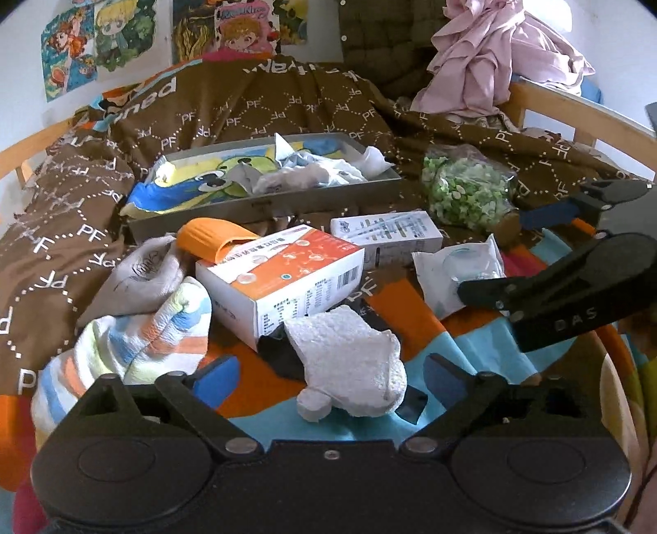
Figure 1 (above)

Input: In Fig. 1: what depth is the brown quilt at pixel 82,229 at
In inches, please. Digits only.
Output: 10.4
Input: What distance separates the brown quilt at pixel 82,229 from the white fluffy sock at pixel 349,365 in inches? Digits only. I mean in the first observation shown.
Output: 13.0
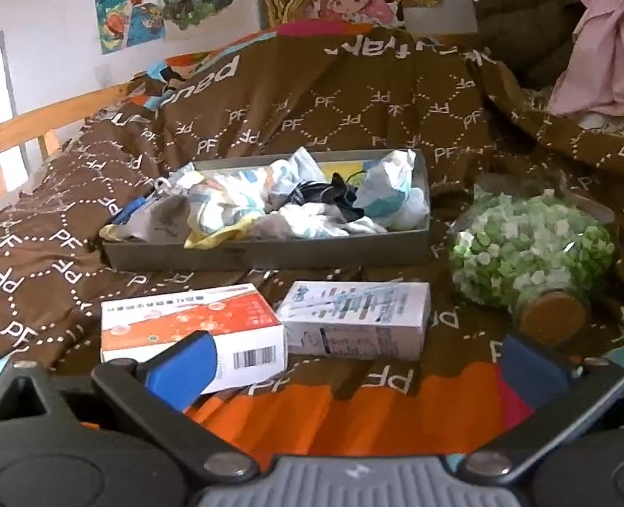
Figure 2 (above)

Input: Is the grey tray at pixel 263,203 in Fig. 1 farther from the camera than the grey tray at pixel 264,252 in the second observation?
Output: No.
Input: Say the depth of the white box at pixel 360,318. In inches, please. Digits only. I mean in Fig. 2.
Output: 12.5
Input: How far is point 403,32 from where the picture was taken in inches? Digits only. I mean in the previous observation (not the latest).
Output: 26.1
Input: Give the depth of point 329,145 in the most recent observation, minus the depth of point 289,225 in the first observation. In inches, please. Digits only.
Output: 12.6
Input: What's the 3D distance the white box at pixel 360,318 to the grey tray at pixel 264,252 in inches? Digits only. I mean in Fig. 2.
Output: 5.6
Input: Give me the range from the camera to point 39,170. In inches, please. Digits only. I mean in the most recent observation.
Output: 28.6
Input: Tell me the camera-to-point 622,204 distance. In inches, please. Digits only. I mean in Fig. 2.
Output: 13.6
